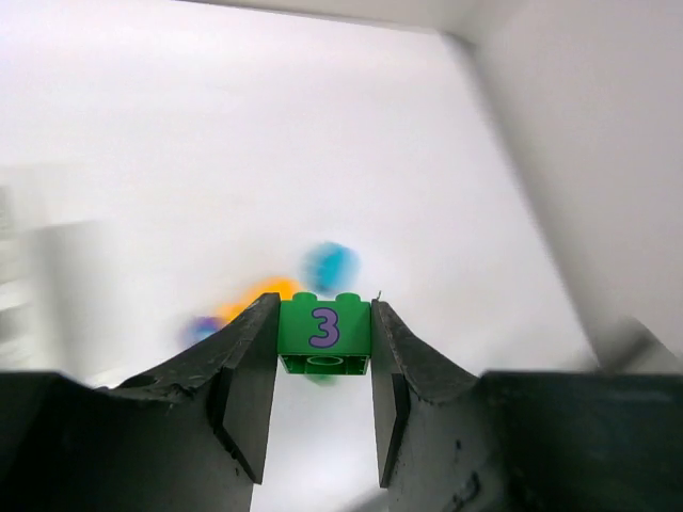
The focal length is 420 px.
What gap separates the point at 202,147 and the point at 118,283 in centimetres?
19.7

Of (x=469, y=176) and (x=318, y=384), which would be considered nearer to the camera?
(x=318, y=384)

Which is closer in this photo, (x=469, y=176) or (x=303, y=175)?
(x=303, y=175)

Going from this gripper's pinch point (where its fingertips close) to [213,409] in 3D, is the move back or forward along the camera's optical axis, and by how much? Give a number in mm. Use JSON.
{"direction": "back", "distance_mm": 78}

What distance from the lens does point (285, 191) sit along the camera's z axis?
559mm

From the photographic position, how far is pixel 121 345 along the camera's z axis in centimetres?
41.6

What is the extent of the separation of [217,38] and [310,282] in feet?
1.218

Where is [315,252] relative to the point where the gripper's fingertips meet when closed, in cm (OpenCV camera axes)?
(-2.8, -2.7, 40.0)

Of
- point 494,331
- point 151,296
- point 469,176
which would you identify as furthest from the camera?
point 469,176

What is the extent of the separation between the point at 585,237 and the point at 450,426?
0.866 m

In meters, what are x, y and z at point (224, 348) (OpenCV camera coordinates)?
(-0.027, 0.020, 0.095)

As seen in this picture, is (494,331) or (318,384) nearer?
(318,384)

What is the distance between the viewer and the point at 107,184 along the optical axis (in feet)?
1.504

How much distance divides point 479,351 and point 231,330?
0.580m

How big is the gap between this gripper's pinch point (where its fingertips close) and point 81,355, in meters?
0.356

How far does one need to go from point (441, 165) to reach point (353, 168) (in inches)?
7.03

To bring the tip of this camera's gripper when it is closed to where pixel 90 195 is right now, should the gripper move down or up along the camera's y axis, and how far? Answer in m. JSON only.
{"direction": "up", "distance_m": 0.086}

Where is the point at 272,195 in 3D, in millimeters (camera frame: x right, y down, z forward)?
(-90, -84, 548)

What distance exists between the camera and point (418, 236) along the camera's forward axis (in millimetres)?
640

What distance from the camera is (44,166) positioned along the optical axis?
43.4 centimetres

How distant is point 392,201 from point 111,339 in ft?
1.364

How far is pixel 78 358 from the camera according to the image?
396 millimetres

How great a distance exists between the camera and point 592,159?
75.1 centimetres

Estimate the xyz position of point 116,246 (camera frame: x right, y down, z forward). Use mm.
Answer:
(-239, -14, 443)

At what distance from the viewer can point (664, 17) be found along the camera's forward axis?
0.628 m

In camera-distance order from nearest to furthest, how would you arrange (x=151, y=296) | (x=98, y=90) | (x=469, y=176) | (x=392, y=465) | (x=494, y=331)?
(x=392, y=465) < (x=151, y=296) < (x=98, y=90) < (x=494, y=331) < (x=469, y=176)

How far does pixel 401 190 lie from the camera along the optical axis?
2.146 feet
